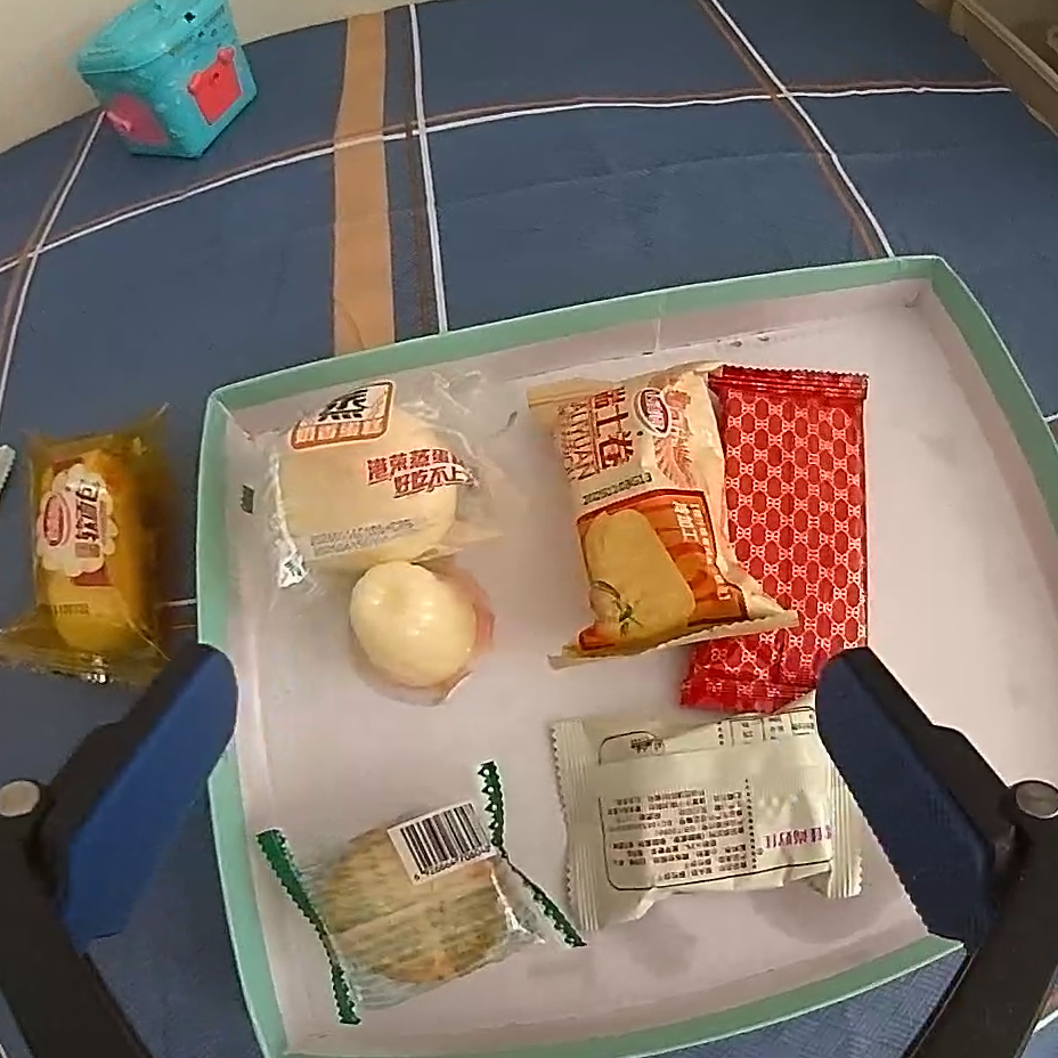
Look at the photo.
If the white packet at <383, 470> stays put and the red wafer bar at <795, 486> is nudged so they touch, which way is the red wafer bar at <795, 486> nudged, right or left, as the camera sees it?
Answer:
Left
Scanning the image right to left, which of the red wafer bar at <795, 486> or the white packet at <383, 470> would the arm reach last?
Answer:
The white packet
